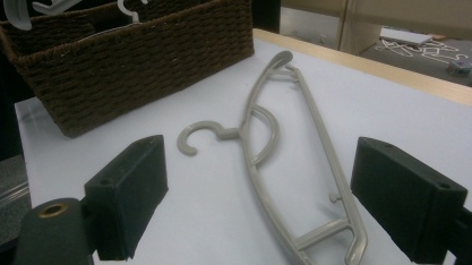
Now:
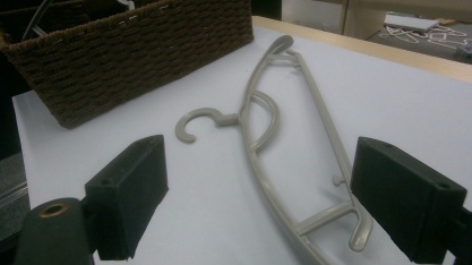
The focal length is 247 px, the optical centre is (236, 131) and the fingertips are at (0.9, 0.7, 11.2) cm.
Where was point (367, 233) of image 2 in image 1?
[362, 249]
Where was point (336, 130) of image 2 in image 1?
[334, 148]
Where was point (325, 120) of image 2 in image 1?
[323, 137]
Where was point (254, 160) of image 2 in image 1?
[254, 174]
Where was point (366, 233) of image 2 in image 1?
[361, 249]
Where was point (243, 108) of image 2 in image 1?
[244, 122]
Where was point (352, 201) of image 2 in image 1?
[348, 217]
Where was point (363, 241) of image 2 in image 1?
[359, 257]
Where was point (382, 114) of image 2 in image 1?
[377, 132]
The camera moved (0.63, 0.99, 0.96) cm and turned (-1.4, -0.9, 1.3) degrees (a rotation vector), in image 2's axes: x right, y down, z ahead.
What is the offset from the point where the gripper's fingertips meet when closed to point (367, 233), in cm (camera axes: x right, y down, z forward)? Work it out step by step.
In image 1: (362, 249)
Lens distortion: small
Without the rotation = (362, 249) rotated by (1.4, 0.9, -1.3) degrees = (368, 240)
Shift in y = 240 - 233 = 7 px, too small to triangulate
Depth by eye: about 17.9 cm
Right of the camera: about 9.6 cm
Down from the camera: about 7.5 cm
From the fingertips = (right, down, depth) - fingertips = (9.6, 7.5, 17.9) - (0.9, 0.7, 11.2) = (8.7, 6.8, 6.7) cm
Between the fingers? no
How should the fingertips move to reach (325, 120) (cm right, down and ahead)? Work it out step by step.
In image 1: (323, 137)
Lens distortion: small
Without the rotation = (323, 137) rotated by (1.4, 0.9, -1.3) degrees = (327, 129)
Shift in y = 129 - 120 = 9 px, too small to triangulate
Depth by eye: about 28.6 cm
Right of the camera = (x - centre x) * depth / focal length = (325 - 236) * 28.6 / 247 = 10.3 cm
Down from the camera = (y - centre y) * depth / focal length = (120 - 131) * 28.6 / 247 = -1.3 cm
From the fingertips = (right, down, depth) - fingertips = (10.3, -1.3, 28.6) - (0.9, 0.7, 11.2) = (9.4, -2.0, 17.4) cm
Between the fingers? no
